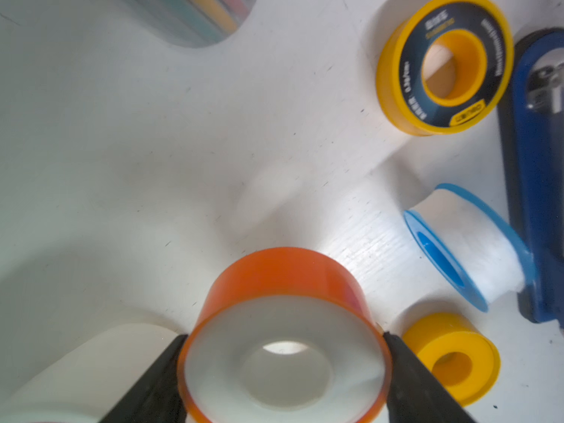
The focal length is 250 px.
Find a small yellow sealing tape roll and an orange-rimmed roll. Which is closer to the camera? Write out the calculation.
Small yellow sealing tape roll: at (462, 358), depth ≈ 16.4 cm
Orange-rimmed roll: at (308, 325), depth ≈ 8.0 cm
Compare the depths: 8.0 < 16.4
Closer to the camera: orange-rimmed roll
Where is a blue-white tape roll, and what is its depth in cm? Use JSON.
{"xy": [471, 245], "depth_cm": 10.0}
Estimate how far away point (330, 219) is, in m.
0.15
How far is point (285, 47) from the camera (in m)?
0.12
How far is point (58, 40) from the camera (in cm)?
12.2
